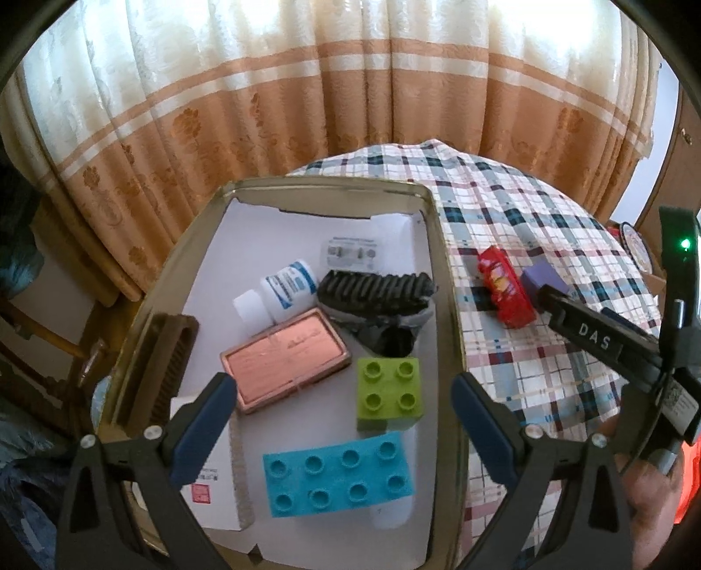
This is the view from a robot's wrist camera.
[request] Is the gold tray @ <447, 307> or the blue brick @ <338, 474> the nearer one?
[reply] The blue brick is the nearer one.
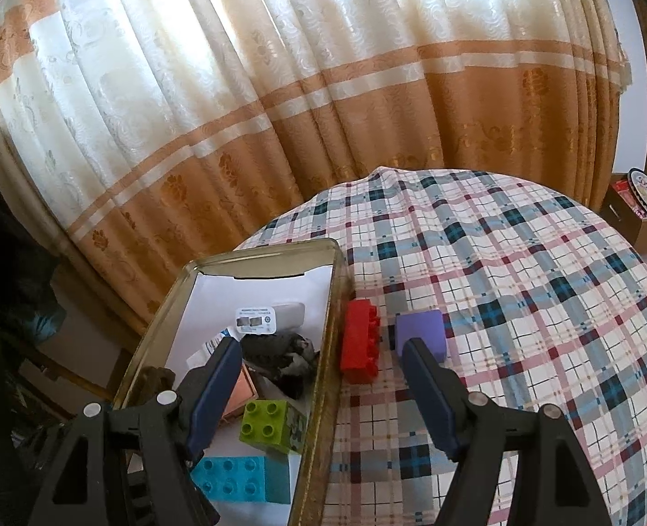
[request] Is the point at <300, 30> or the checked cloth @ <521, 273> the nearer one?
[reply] The checked cloth @ <521, 273> is the nearer one.
